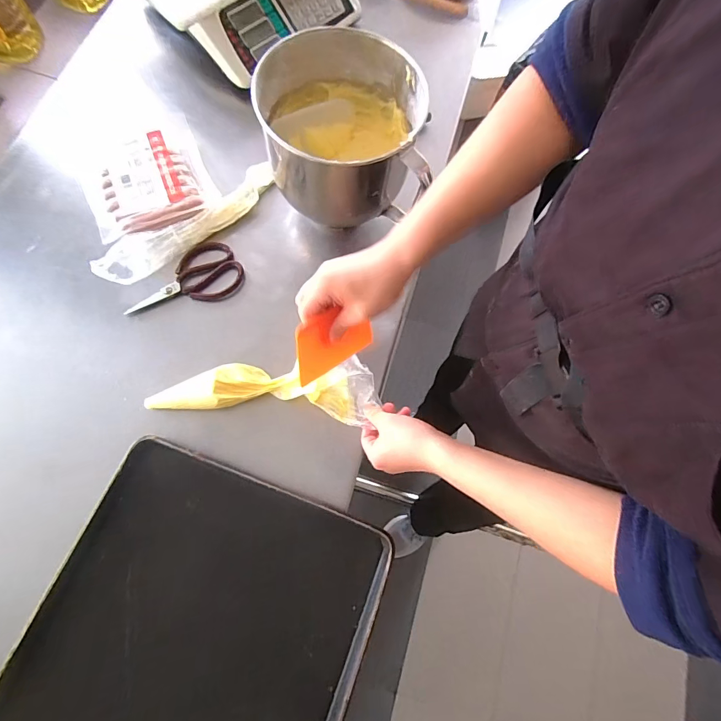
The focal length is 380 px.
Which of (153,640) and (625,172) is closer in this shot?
(625,172)

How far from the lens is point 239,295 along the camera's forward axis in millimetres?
642

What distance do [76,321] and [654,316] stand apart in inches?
28.53

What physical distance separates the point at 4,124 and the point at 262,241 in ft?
6.522

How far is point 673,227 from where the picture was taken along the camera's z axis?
19.1cm

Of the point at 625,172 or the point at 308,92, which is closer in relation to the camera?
the point at 625,172

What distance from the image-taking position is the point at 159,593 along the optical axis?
530 mm

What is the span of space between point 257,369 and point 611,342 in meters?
0.487

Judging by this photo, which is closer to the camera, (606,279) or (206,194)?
(606,279)

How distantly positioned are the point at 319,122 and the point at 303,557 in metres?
0.668

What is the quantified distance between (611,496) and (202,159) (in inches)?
30.89

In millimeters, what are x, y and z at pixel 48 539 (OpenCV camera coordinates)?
(-429, 246, 525)

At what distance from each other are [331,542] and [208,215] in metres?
0.563

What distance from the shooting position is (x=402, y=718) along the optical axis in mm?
1407

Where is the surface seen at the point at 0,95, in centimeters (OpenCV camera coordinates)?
(-159.1, -117.4, 168.7)

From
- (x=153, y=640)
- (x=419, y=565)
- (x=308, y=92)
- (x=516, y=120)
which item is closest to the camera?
(x=516, y=120)

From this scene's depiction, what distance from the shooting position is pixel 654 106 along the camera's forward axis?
205mm

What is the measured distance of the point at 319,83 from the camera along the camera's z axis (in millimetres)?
601

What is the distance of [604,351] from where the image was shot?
0.229 meters

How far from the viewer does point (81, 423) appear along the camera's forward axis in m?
0.579

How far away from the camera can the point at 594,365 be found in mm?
239

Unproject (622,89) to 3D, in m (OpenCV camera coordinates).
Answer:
(0.161, -0.167, 0.237)

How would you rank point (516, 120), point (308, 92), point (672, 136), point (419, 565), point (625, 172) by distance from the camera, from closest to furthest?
point (672, 136) → point (625, 172) → point (516, 120) → point (308, 92) → point (419, 565)
